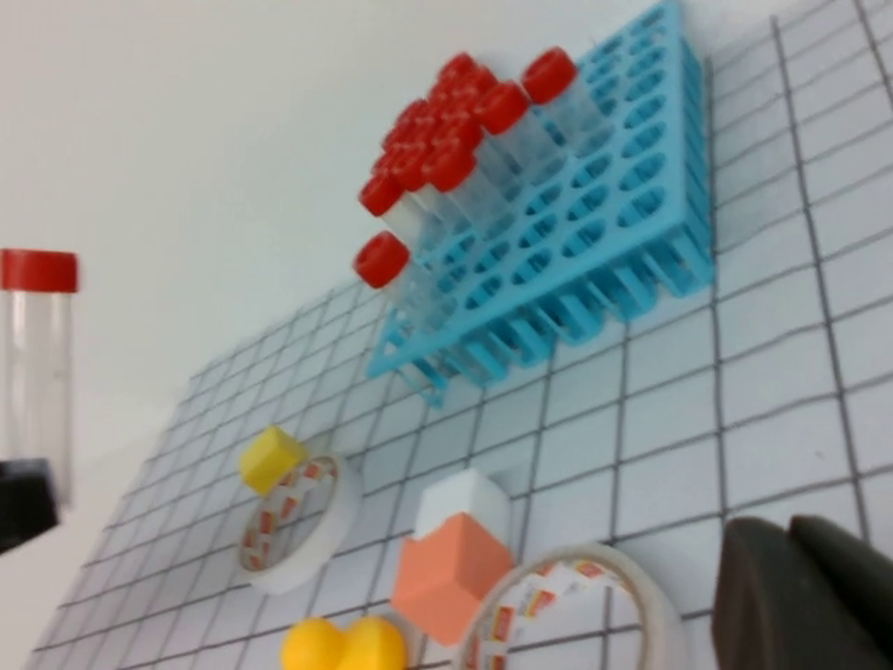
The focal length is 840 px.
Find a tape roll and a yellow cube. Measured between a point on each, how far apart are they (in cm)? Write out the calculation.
Tape roll: pixel (276, 571), depth ≈ 46.9 cm
Yellow cube: pixel (274, 452), depth ≈ 54.2 cm
Difference across the image ≈ 5.9 cm
Depth difference = 54.2 − 46.9 = 7.3 cm
Straight-line distance = √(difference across the image² + depth difference²) = √(5.9² + 7.3²) = 9.4 cm
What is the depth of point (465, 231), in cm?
50.1
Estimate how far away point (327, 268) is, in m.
0.77
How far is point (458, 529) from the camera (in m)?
0.35
